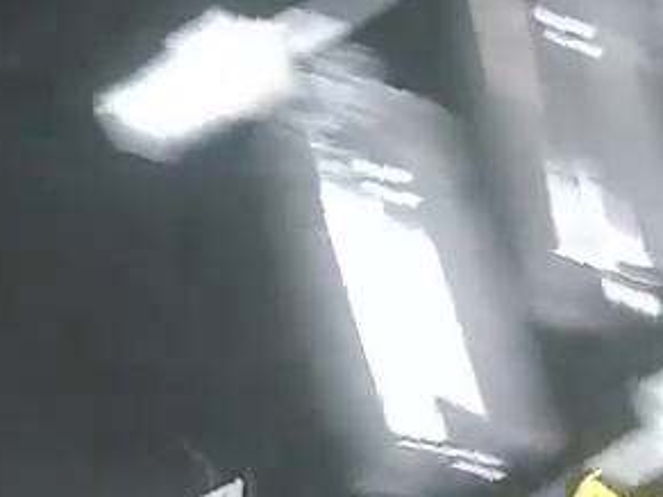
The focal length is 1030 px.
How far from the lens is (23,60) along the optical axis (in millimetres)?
317

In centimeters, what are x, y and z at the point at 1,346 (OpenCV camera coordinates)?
(-8.8, 2.6, 27.7)

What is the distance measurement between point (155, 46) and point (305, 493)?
0.461ft

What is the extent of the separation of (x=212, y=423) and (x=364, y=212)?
2.61 inches

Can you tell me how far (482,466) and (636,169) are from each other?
81 mm

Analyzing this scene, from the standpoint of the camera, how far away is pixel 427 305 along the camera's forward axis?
254 mm

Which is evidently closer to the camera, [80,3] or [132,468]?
[132,468]

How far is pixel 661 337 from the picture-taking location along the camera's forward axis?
24.0 cm

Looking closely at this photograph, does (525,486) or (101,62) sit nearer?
(525,486)

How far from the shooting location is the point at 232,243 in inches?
10.82

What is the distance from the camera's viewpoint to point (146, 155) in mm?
292

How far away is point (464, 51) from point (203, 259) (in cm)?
9.0

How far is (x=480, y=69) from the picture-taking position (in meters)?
0.281

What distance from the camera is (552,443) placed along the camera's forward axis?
0.772ft

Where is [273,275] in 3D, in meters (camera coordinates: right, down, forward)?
(-0.015, 0.007, 0.268)

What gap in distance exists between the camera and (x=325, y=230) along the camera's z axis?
27.0cm

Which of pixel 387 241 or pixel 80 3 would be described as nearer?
pixel 387 241

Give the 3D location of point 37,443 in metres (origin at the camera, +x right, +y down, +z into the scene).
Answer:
(-0.075, 0.050, 0.263)

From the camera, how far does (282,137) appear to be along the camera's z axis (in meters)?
0.285

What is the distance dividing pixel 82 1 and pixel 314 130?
91mm
